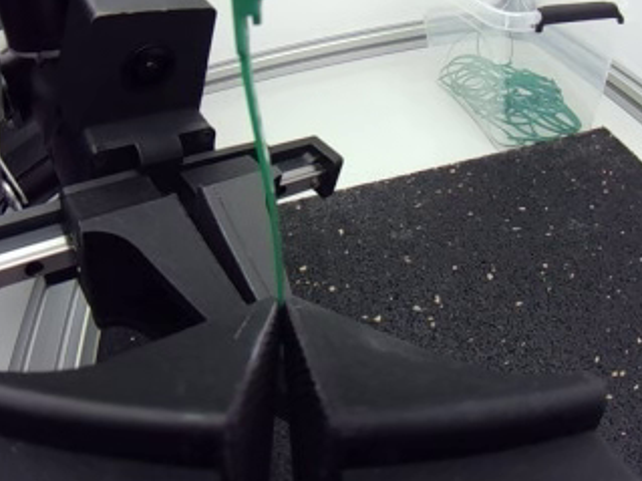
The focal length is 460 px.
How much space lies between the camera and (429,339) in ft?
1.095

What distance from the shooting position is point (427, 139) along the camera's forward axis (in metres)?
0.533

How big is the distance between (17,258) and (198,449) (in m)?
0.116

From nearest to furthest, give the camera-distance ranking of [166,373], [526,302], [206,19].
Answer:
[166,373], [206,19], [526,302]

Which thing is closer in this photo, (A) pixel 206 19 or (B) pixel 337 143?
(A) pixel 206 19

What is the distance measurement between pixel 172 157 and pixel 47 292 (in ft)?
1.114

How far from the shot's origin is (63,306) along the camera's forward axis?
375 mm

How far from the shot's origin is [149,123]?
14.4 cm

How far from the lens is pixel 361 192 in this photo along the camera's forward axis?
465 millimetres

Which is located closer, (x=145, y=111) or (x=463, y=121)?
(x=145, y=111)

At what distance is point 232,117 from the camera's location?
0.649 metres

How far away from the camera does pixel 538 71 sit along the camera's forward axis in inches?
16.76

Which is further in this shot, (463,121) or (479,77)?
(463,121)

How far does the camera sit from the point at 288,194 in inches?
7.61

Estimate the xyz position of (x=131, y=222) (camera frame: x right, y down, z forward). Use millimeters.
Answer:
(-53, -4, 120)

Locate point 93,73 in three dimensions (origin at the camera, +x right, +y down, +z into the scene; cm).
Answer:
(-7.0, -5.0, 12.1)

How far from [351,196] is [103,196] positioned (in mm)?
351

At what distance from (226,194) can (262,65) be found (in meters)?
0.642

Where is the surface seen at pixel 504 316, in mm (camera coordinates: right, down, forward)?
(143, 62, 335)

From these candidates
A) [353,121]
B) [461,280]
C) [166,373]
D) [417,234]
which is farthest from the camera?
[353,121]

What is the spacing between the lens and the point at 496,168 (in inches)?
18.11

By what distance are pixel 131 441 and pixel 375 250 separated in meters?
0.374

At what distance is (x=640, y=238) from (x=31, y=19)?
479 mm
